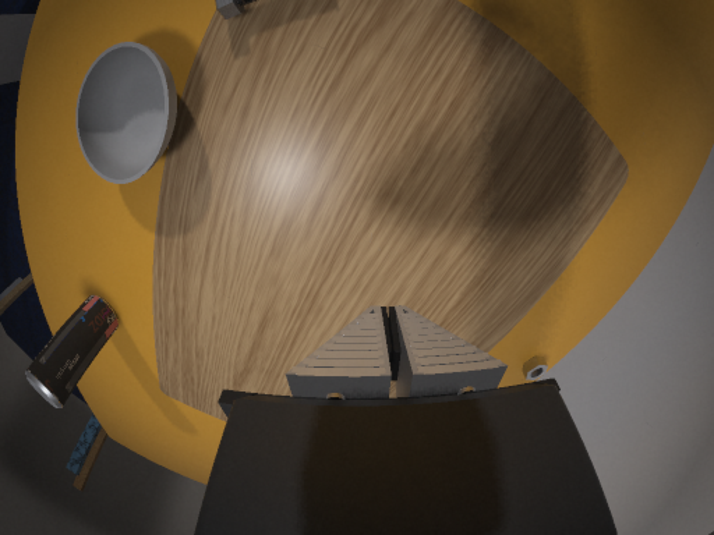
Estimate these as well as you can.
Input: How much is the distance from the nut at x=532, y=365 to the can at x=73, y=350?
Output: approx. 18.8 in
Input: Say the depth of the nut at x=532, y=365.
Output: approx. 10.0 in
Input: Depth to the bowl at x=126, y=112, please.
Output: approx. 5.4 in
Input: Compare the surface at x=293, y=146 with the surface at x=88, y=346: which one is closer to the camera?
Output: the surface at x=293, y=146
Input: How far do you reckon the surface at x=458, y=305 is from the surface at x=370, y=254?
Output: approx. 3.4 in
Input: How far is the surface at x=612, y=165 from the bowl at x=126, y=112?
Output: approx. 14.5 in
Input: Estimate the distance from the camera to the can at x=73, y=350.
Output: approx. 6.9 in
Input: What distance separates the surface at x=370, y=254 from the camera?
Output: approx. 7.8 in
